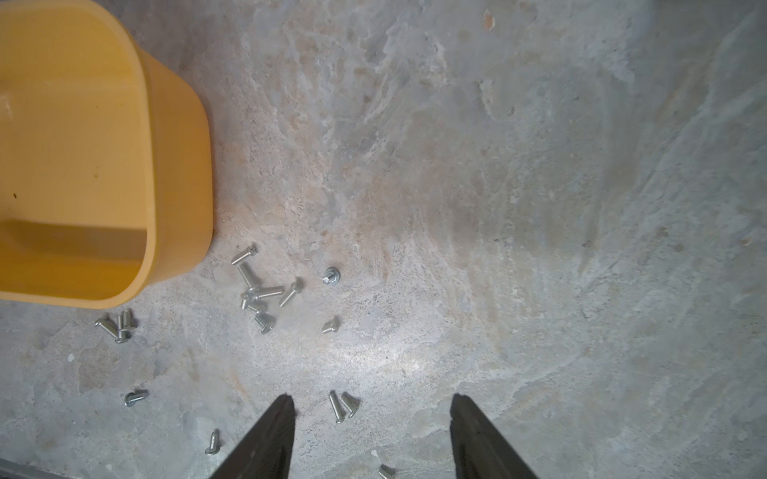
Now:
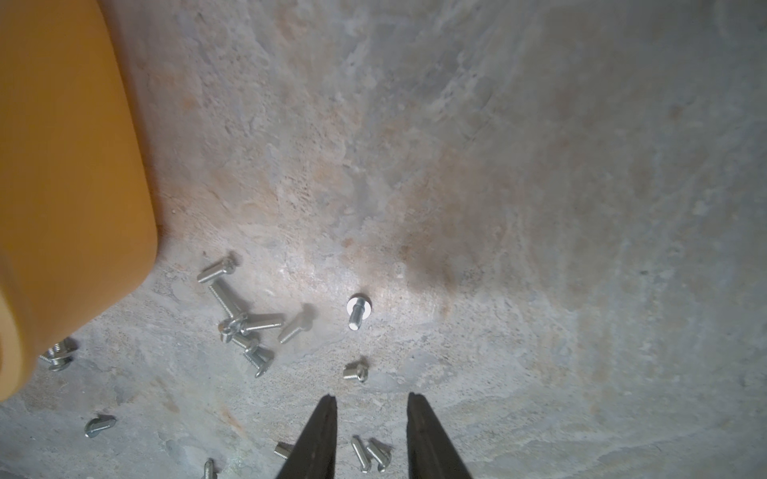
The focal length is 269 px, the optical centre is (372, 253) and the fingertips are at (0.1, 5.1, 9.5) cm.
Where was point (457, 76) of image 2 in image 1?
[376, 141]
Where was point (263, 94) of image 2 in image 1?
[281, 154]
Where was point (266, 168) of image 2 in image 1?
[279, 192]
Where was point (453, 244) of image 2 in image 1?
[385, 230]
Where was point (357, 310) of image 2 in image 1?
[331, 279]
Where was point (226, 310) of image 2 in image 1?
[247, 283]
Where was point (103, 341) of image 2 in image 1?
[157, 318]
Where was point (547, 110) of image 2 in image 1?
[422, 154]
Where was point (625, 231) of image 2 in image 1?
[479, 215]
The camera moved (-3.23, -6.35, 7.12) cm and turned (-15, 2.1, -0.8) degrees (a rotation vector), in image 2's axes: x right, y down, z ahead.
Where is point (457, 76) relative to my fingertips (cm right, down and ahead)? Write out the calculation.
In image 1: (376, 141)
Lens distortion: small
Corrected for the turn = (376, 141) rotated by (15, -2.1, 0.8) degrees = (368, 46)
Disparity in x = 368 - 457 = -89 px
Pixels from centre = 368 - 372 = -4 px
Depth = (focal length * move right - pixels from centre * move ahead) / disparity = (269 * (-3.23) - (-4) * 7.12) / (-89) = (-868.87 - (-28.48)) / (-89) = -840.39 / (-89) = 9.4 cm
Right of the camera: about 3.0 cm
Down from the camera: about -5.8 cm
Offset = (right, down, depth) - fingertips = (3.0, -5.8, 9.4) - (0.1, 5.1, 9.5) = (2.9, -10.9, -0.1) cm
Between the fingers? no
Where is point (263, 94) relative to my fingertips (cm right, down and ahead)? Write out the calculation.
In image 1: (281, 154)
Lens distortion: small, but non-square pixels can throw off triangulation
Estimated depth: about 10.6 cm
Right of the camera: about -4.3 cm
Down from the camera: about -5.8 cm
Offset = (right, down, depth) - fingertips = (-4.3, -5.8, 10.6) - (0.1, 5.1, 9.5) = (-4.4, -10.9, 1.1) cm
Between the fingers? no
